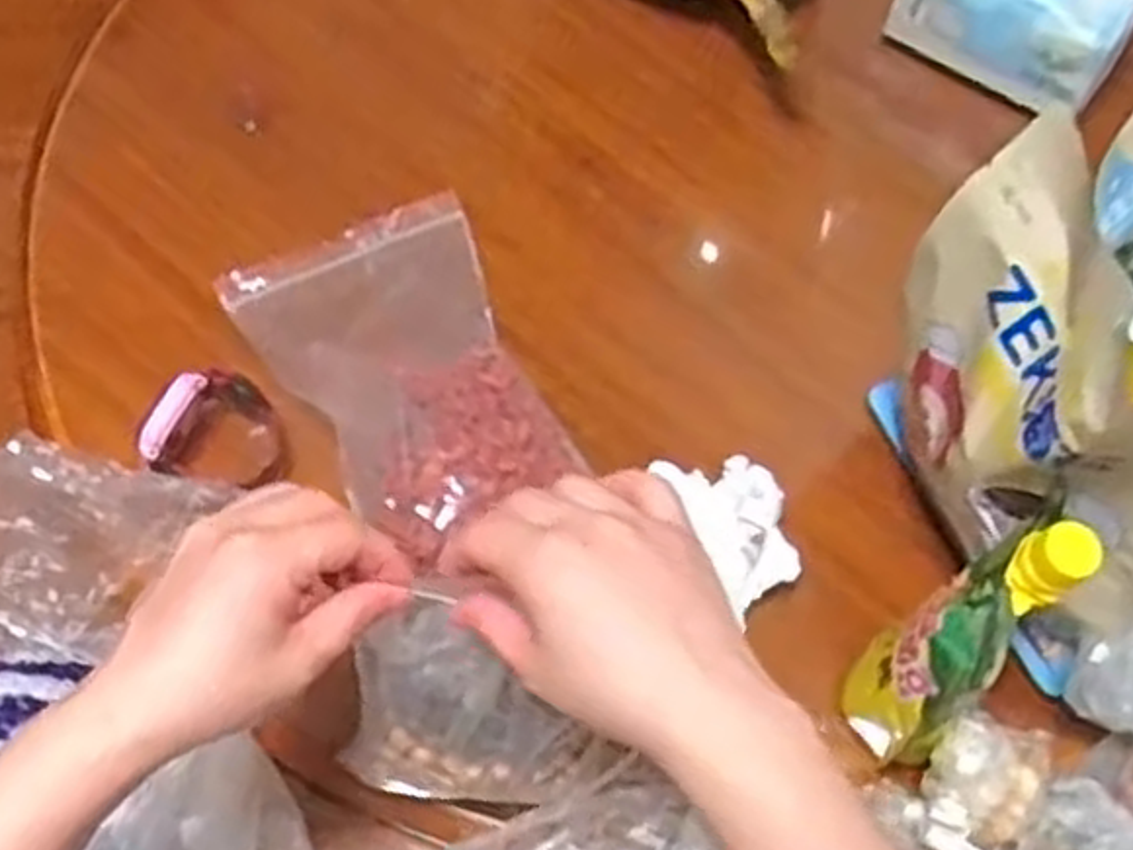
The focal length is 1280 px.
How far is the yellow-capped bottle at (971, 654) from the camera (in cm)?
55.9
